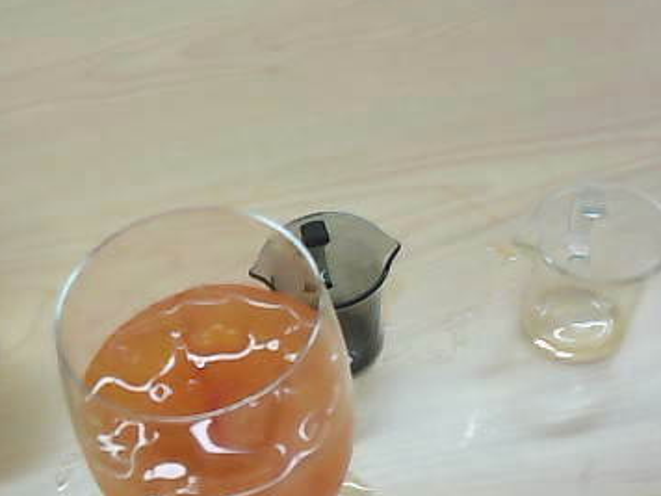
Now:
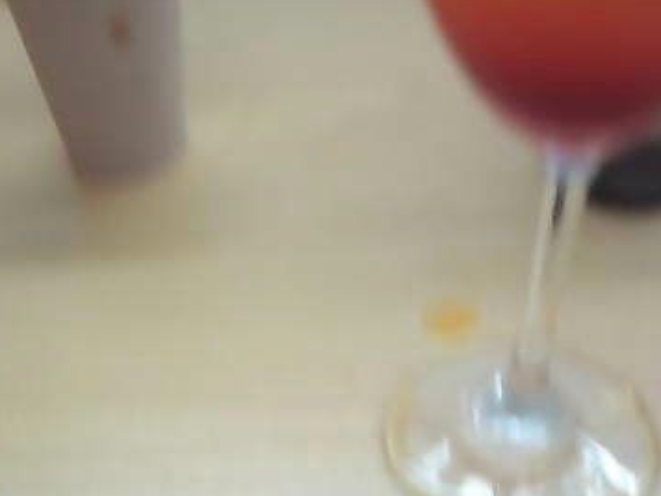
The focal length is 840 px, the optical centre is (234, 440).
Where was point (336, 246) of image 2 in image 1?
hidden
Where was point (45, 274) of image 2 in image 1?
out of view
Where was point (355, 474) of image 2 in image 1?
out of view
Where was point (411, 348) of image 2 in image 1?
out of view
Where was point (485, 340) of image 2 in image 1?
out of view
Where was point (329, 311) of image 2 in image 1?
out of view
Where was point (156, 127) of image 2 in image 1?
out of view
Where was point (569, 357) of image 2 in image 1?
out of view
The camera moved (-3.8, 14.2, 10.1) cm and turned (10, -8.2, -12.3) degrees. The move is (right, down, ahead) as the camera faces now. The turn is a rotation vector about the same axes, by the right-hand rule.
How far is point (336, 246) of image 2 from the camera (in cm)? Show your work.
In image 1: hidden, so can't triangulate
Depth by eye ≈ 31.6 cm
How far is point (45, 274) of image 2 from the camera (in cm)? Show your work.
In image 1: out of view, so can't triangulate
Depth by eye ≈ 32.5 cm
